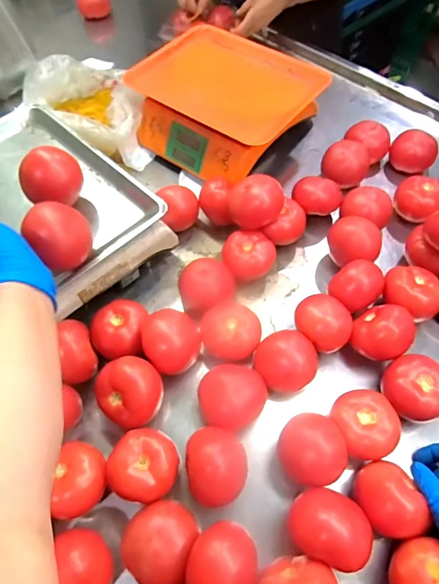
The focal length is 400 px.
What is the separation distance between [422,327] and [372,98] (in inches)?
19.23

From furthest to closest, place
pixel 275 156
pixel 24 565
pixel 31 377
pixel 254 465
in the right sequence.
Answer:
pixel 275 156 → pixel 254 465 → pixel 31 377 → pixel 24 565

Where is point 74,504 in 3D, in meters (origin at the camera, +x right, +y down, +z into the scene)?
(-0.151, 0.221, 0.415)

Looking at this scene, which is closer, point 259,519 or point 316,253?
point 259,519

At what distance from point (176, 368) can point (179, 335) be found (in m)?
0.04

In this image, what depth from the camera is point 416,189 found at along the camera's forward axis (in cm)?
62.6

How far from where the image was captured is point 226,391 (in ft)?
1.57

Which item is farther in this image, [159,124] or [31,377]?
[159,124]

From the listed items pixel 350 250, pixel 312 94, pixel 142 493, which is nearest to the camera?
pixel 142 493

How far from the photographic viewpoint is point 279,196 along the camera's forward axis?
56.8cm

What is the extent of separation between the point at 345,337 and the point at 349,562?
0.24 meters

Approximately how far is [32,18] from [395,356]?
47.74 inches

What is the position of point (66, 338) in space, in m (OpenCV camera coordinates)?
(-0.187, 0.056, 0.486)

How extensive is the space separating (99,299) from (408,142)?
577 mm

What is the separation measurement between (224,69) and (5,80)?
0.44 metres

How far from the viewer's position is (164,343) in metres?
0.49

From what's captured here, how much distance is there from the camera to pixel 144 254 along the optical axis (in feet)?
1.84

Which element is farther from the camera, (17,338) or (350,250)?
(350,250)

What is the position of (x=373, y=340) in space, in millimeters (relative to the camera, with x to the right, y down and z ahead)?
(193, 61, 501)

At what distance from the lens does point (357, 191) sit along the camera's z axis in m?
0.62

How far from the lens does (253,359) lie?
520mm

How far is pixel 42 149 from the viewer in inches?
20.30

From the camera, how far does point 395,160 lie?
27.90 inches
